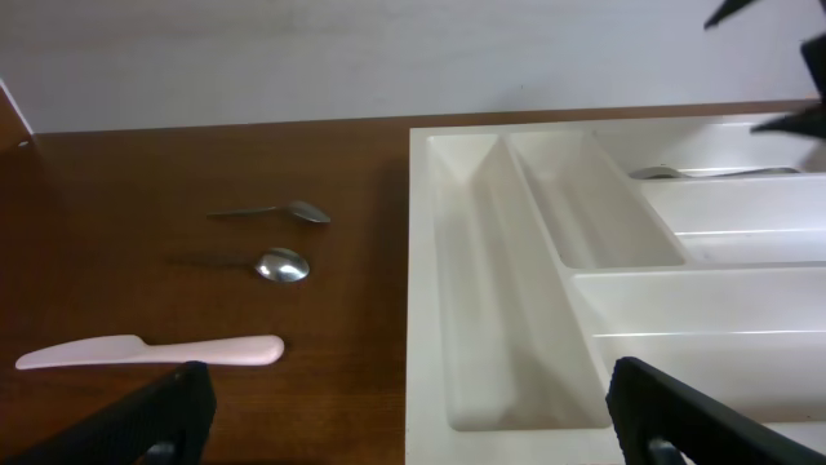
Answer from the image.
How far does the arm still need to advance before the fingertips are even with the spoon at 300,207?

0.296m.

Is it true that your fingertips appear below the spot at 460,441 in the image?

No.

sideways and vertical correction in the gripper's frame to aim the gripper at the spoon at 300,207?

0.108m left and 0.080m down.

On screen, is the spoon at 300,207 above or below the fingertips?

Above.

